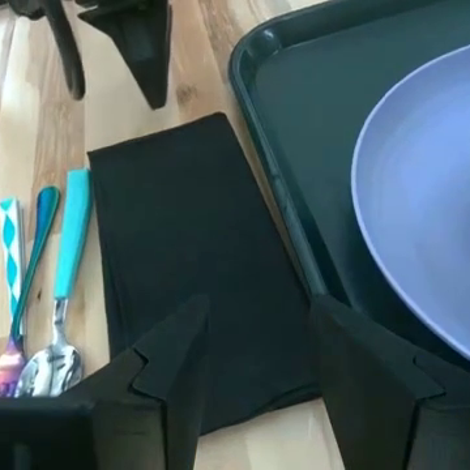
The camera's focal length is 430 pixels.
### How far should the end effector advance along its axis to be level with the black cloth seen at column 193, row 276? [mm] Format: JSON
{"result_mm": 156}

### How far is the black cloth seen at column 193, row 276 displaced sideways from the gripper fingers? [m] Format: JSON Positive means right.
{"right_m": -0.027}

